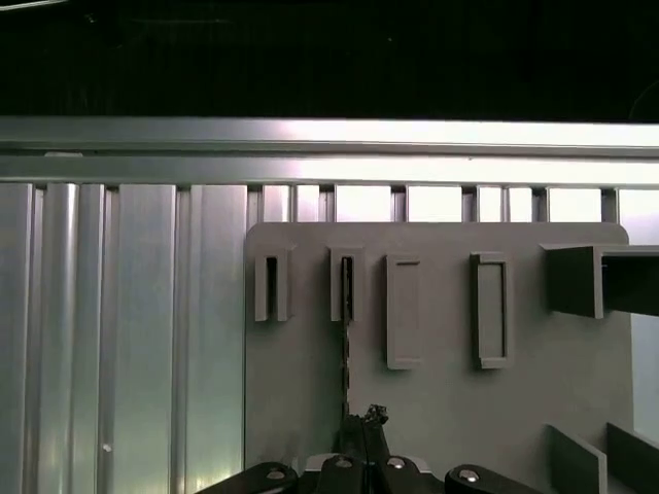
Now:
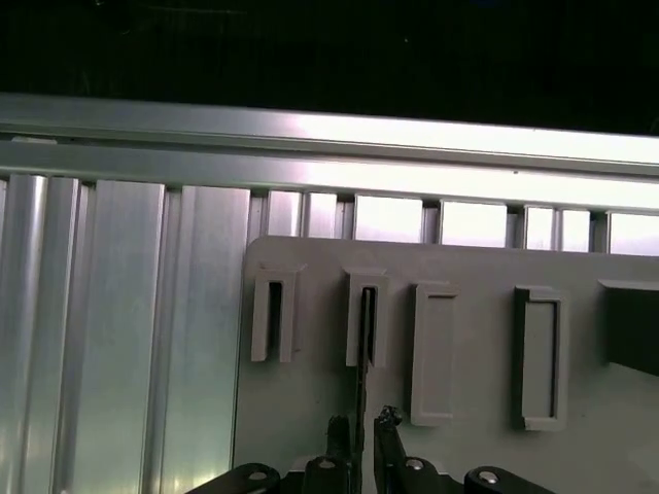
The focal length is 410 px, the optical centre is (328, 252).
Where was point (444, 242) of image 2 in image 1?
[410, 220]
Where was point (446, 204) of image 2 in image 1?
[411, 188]
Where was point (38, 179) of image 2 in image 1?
[71, 186]
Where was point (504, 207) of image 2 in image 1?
[459, 188]
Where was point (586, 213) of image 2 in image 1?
[528, 190]
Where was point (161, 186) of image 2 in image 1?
[172, 187]
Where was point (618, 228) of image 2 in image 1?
[555, 201]
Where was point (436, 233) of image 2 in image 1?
[404, 213]
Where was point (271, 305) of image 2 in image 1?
[269, 277]
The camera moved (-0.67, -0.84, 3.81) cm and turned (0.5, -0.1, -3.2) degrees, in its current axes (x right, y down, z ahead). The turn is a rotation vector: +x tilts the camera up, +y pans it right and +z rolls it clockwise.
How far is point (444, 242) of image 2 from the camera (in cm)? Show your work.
Match in image 1: (410, 220)
Lens distortion: small
With the camera's turn undone = (410, 220) rotated by (-0.5, 0.1, 3.2) degrees = (412, 228)
Disparity in x = 412 - 444 = -32 px
Pixels from centre = 412 - 328 = 84 px
Depth = (focal length × move right - pixels from centre × move ahead) / disparity = (410 × (-0.67) - 84 × 3.81) / (-32) = (-274.7 - 320.04) / (-32) = -594.74 / (-32) = 18.6 cm
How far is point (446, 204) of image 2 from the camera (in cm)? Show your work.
Match in image 1: (411, 188)
Lens distortion: small
With the camera's turn undone = (411, 188) rotated by (-0.5, 0.1, 3.2) degrees = (415, 196)
Disparity in x = 415 - 446 = -31 px
Pixels from centre = 415 - 328 = 87 px
Depth = (focal length × move right - pixels from centre × move ahead) / disparity = (410 × (-0.67) - 87 × 3.81) / (-31) = (-274.7 - 331.47) / (-31) = -606.17 / (-31) = 19.6 cm
